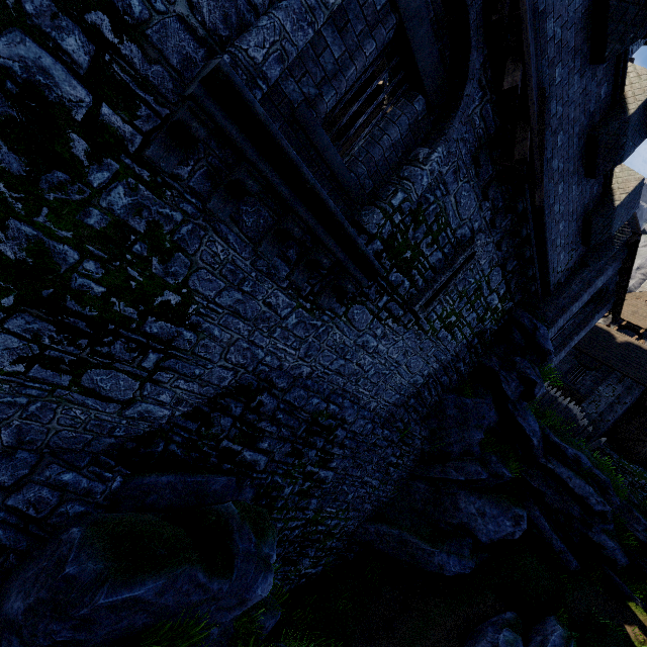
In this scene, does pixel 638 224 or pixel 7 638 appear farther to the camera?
pixel 638 224

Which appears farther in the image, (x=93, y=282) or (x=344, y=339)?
(x=344, y=339)

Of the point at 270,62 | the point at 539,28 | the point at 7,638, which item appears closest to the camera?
the point at 270,62

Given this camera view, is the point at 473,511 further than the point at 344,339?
Yes

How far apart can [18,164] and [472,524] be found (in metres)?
16.0

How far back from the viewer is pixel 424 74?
5.58 m

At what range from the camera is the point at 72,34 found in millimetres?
3168

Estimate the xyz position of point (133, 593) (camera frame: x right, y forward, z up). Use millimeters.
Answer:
(-2673, 4562, -3814)

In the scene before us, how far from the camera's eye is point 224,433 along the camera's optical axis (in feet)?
22.7

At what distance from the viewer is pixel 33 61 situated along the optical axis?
3.13 m

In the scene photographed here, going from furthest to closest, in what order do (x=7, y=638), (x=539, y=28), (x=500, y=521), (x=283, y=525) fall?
1. (x=500, y=521)
2. (x=283, y=525)
3. (x=539, y=28)
4. (x=7, y=638)

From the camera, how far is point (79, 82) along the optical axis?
132 inches

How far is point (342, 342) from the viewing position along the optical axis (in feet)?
25.4

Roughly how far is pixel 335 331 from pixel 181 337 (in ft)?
10.8

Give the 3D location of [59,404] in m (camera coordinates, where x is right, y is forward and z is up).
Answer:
(-4.11, 5.03, -1.26)

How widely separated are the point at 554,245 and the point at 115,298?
1146 centimetres

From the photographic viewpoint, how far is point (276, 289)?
19.6 ft

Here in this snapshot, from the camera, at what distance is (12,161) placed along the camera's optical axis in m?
3.41

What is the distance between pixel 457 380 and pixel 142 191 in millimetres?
11849

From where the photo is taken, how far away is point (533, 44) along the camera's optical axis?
5.28 meters

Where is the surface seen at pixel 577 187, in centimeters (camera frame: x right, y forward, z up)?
(690, 877, 369)

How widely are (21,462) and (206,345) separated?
3253 mm

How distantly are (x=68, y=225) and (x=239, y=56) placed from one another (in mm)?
2866
